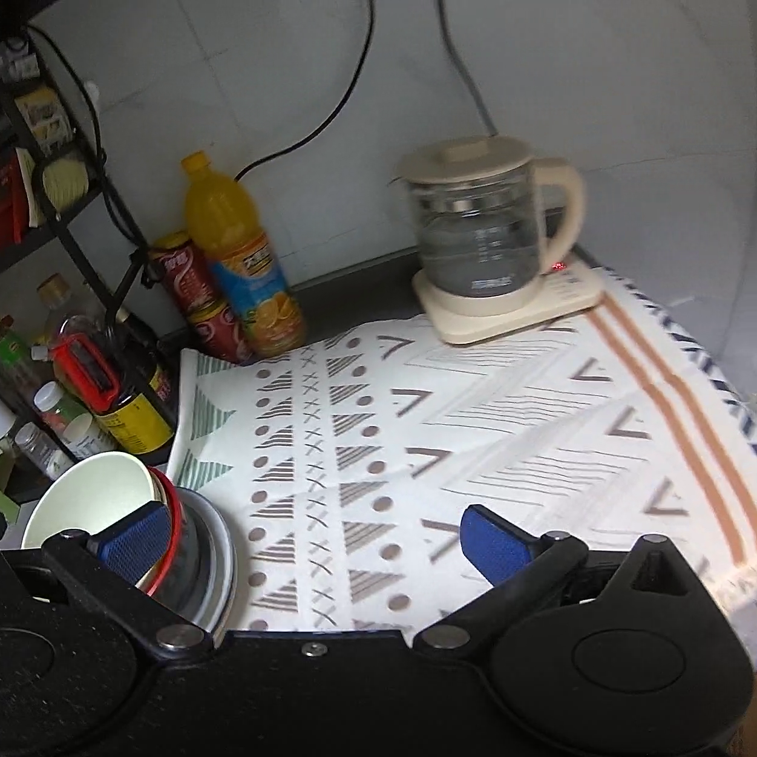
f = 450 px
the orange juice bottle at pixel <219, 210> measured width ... 7.2 centimetres.
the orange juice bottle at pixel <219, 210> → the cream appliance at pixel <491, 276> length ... 29.8 centimetres.
